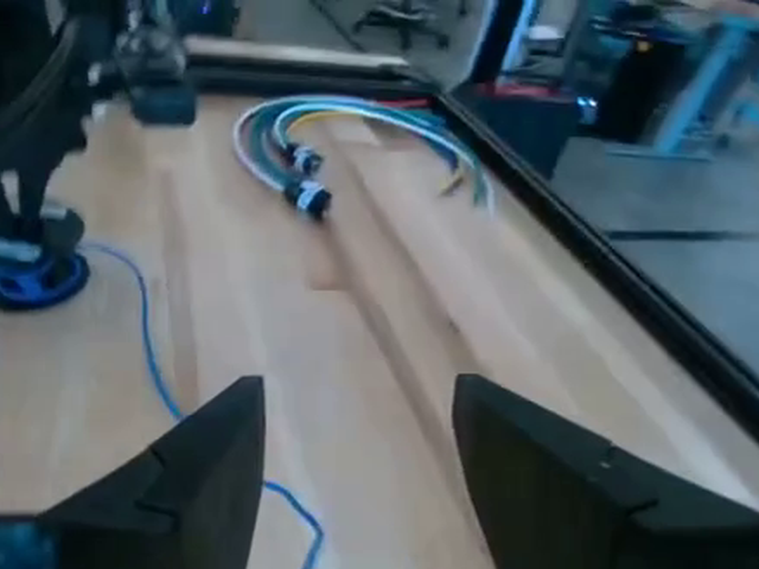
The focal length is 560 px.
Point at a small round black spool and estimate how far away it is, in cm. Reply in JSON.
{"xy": [37, 286], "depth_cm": 30.2}
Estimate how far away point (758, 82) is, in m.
3.02
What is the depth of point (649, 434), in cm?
31.1
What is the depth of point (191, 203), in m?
0.41
